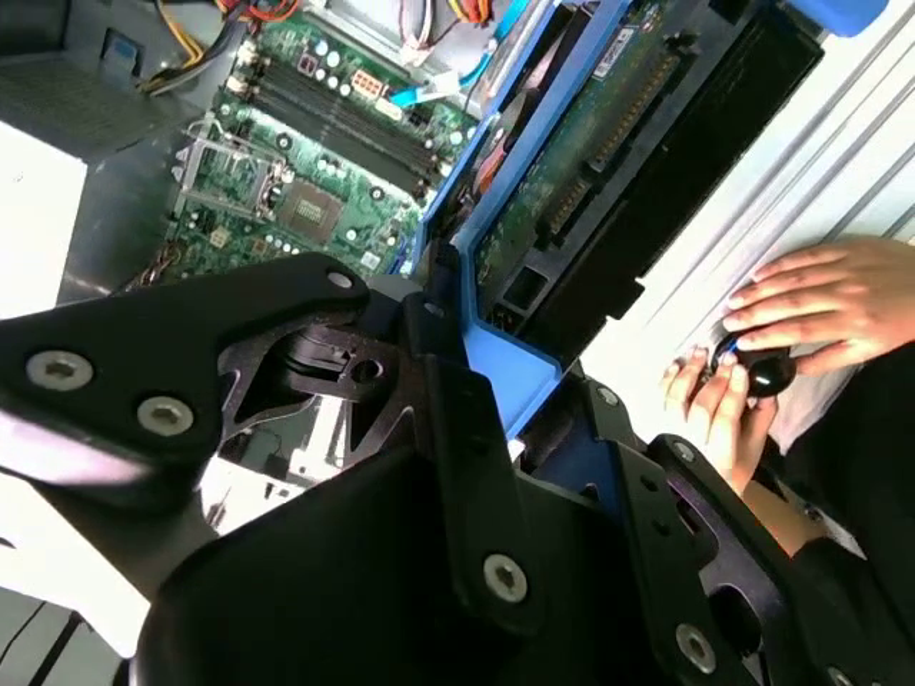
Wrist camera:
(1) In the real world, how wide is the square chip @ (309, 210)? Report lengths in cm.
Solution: 4.3 cm
